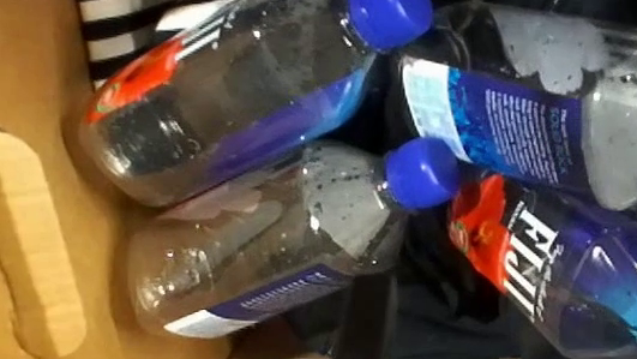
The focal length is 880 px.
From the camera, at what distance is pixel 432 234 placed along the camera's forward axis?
45.8cm

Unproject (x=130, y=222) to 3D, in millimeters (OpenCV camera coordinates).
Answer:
(-98, 24, 491)

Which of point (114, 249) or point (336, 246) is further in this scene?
point (114, 249)

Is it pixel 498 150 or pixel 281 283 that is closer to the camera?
pixel 498 150

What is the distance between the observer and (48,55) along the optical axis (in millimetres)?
445

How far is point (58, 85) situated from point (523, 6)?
224 millimetres

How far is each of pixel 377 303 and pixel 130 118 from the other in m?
0.296

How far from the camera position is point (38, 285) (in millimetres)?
402

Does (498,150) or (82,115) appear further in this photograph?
(82,115)

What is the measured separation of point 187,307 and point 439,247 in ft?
0.427

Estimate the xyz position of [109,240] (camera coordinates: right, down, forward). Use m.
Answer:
(-0.106, 0.032, 0.481)

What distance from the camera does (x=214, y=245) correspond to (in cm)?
43.1

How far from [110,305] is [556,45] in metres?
0.267

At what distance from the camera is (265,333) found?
0.613 m

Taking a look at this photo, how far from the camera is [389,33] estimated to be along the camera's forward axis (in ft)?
1.180

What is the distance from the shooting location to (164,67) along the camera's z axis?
40.5cm

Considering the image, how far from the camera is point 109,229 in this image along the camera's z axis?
0.482 metres

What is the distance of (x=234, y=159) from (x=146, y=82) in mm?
50

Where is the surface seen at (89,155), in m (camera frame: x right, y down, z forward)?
(-0.106, -0.011, 0.443)

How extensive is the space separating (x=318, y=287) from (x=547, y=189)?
0.405 ft

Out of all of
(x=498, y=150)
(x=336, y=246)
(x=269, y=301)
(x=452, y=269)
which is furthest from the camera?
(x=452, y=269)

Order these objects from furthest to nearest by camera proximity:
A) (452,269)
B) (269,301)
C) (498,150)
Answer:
1. (452,269)
2. (269,301)
3. (498,150)

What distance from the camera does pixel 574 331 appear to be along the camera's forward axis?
13.23 inches
